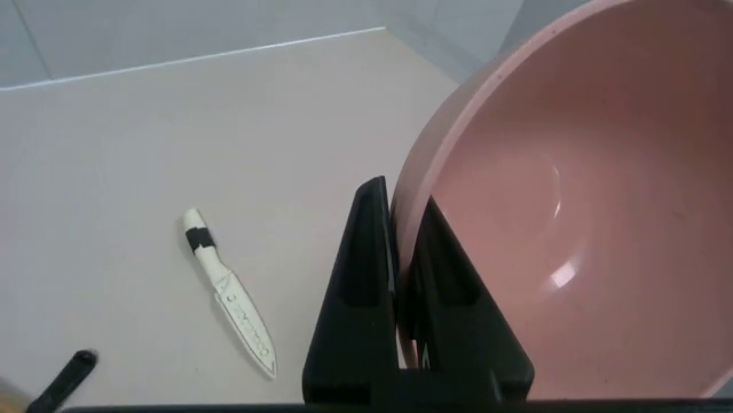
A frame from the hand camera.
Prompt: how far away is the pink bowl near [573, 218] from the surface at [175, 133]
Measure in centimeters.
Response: 50.7 cm

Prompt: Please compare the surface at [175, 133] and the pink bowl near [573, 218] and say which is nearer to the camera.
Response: the pink bowl near [573, 218]

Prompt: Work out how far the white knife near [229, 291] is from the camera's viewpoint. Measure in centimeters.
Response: 37.0 cm

